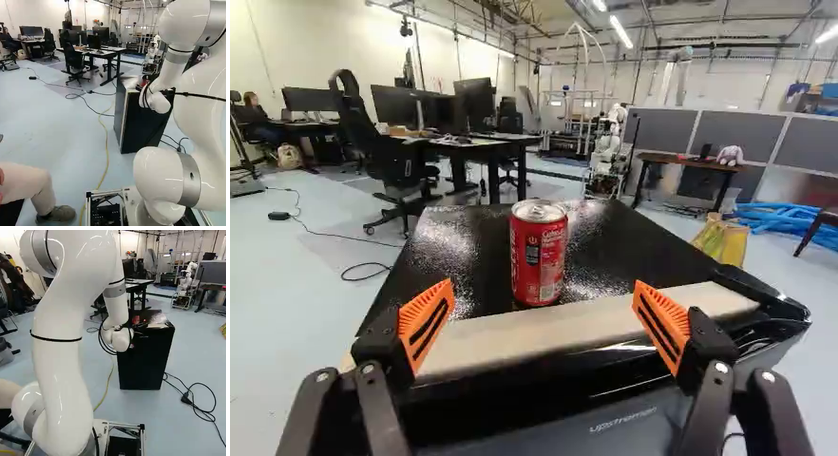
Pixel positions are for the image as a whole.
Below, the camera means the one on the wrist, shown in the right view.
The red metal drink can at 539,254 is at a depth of 22.4 centimetres.
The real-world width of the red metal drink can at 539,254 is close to 5.6 centimetres.
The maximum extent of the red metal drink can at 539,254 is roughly 11.6 centimetres.
